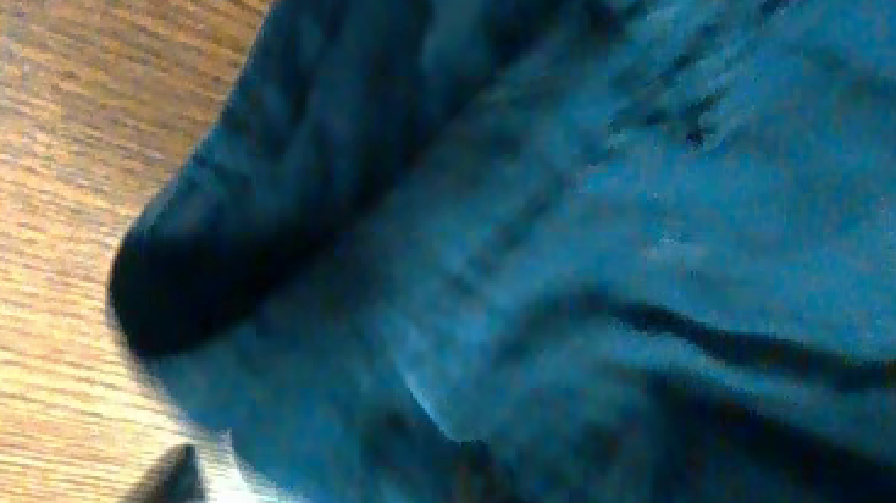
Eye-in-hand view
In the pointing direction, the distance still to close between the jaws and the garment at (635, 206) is 0.049 m.
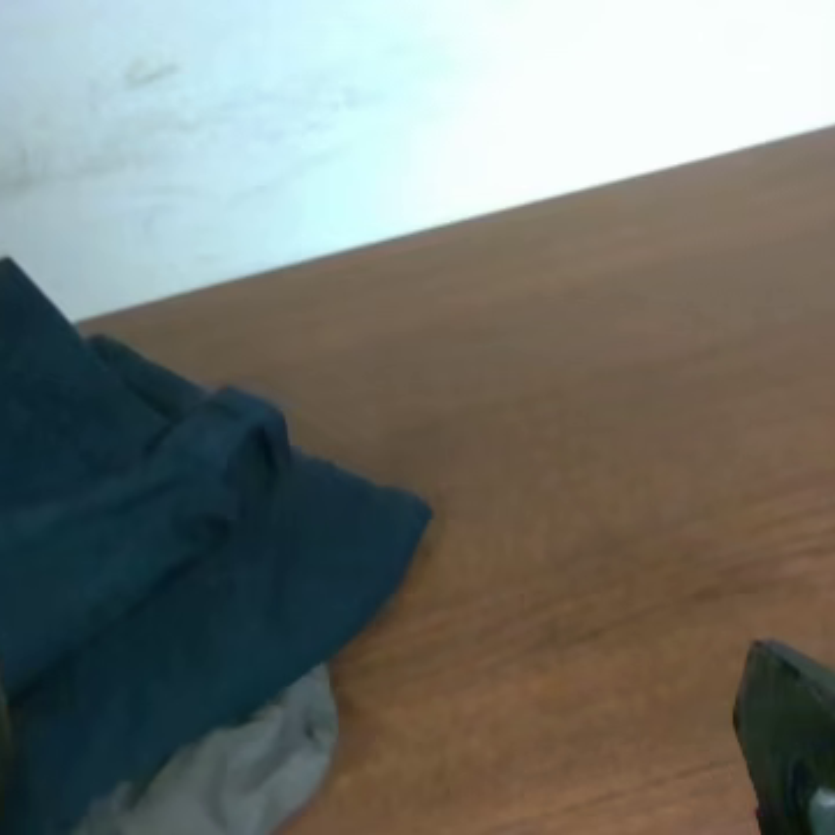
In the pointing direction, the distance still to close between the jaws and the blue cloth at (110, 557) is 0.126 m.
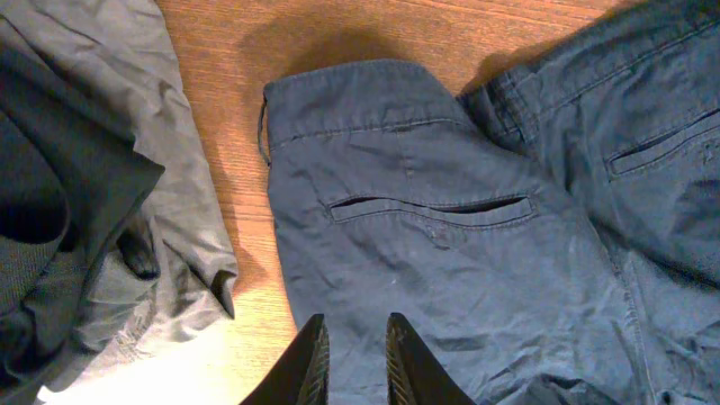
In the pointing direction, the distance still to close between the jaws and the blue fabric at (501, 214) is 0.128 m.
